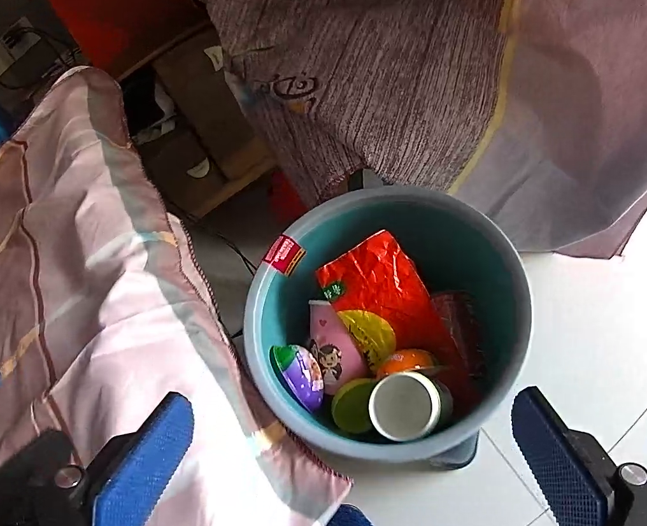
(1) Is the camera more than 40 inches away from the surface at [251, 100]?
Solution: No.
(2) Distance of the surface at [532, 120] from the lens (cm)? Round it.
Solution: 35 centimeters.
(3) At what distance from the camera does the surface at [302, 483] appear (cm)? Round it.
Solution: 25 centimeters.
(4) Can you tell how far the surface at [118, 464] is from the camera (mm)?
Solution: 71 millimeters.
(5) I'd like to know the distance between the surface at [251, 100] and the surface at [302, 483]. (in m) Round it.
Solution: 0.44 meters.
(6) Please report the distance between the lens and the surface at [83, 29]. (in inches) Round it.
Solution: 18 inches.
